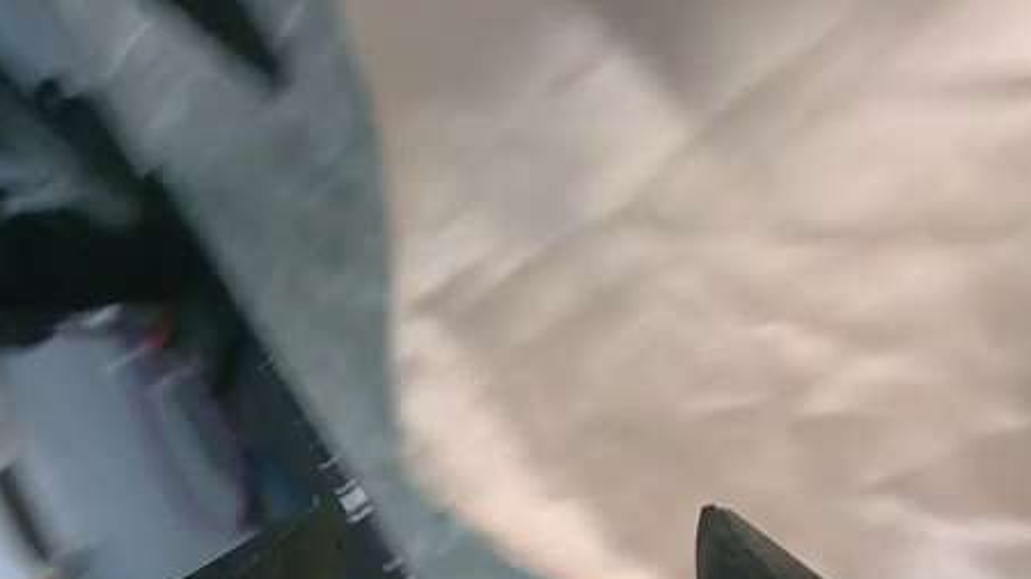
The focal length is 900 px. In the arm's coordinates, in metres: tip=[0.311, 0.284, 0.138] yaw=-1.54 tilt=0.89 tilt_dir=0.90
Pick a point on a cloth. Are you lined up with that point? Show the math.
Cloth: at (791, 175)
Going straight down, the gripper lands at: (854, 370)
Gap right in the picture ≈ -0.022 m
Gap up in the picture ≈ 0.047 m
Picture right, in the arm's axes = (cos(yaw), sin(yaw)) = (cos(-1.54), sin(-1.54)) = (0.031, -1.000)
Picture up, in the arm's axes = (-sin(yaw), cos(yaw)) = (1.000, 0.031)
Move = gap right × picture right + gap up × picture up = -0.022 × (0.031, -1.000) + 0.047 × (1.000, 0.031) = (0.046, 0.023) m
New position = tip + move = (0.311, 0.284) + (0.046, 0.023) = (0.357, 0.307) m
Length of the move = √(0.046² + 0.023²) = 0.051 m
Lined up (within 0.02 m)? 0.051 ≥ 0.02, so no
